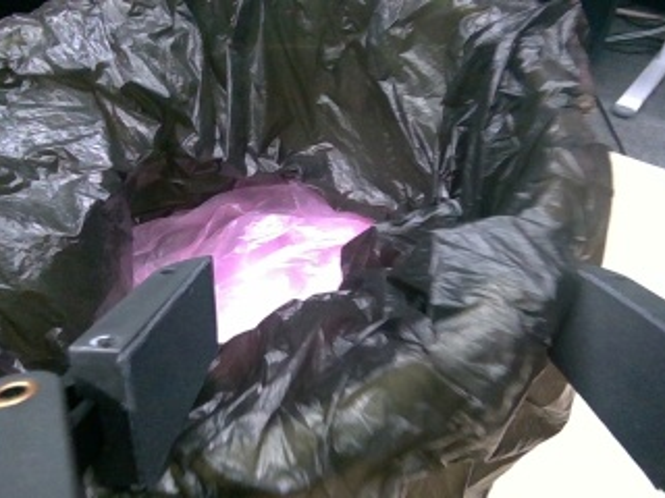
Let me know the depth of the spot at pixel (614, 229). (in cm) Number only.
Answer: 34.0
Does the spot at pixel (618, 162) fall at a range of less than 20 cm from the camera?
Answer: no
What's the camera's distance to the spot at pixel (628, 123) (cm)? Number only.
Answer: 140.2
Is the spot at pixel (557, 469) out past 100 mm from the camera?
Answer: yes
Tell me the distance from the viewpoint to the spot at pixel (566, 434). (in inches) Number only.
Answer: 9.8
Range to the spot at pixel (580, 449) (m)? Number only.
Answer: 0.244
